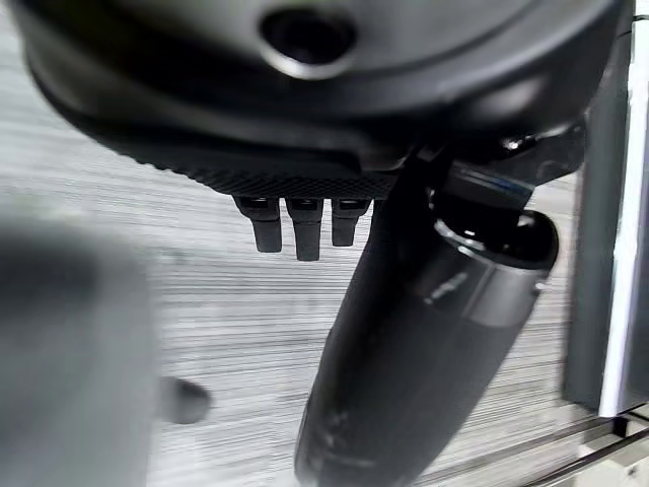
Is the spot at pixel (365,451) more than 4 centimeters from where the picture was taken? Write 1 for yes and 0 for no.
1
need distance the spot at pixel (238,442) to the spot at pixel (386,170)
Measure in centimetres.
66
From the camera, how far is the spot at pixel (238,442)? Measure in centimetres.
58
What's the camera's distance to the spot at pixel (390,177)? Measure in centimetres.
7
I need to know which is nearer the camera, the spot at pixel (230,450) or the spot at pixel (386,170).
spot at pixel (386,170)
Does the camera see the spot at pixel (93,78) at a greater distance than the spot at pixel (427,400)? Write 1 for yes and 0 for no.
0
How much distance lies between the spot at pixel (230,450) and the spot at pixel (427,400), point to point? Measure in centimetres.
64
